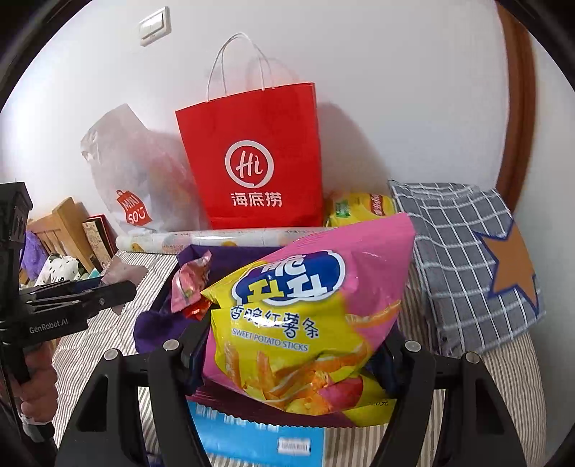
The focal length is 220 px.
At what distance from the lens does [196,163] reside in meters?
0.35

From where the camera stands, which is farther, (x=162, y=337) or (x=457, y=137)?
(x=457, y=137)

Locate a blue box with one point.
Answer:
(259,438)

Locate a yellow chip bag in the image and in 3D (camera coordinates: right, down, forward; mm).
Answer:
[359, 210], at (128, -63, 400)

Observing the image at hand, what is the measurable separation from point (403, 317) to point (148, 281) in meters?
0.45

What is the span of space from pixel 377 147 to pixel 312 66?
204 millimetres

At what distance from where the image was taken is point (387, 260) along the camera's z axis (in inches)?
3.18

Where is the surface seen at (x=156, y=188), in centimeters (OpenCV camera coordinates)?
(-26.1, -10.8, 35.9)

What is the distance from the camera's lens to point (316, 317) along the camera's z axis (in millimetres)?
71

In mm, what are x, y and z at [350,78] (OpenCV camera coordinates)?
(107, -303, 310)

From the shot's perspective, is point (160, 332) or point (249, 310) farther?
point (160, 332)

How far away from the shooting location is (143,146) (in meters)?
0.32

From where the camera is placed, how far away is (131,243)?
41.4 cm

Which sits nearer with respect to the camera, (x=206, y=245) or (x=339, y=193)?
(x=206, y=245)

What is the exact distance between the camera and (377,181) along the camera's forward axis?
0.43 m

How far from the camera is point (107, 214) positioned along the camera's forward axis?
62.2 centimetres

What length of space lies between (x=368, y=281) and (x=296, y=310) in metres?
0.03

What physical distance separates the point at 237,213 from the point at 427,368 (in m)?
0.39

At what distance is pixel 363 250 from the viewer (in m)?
0.08
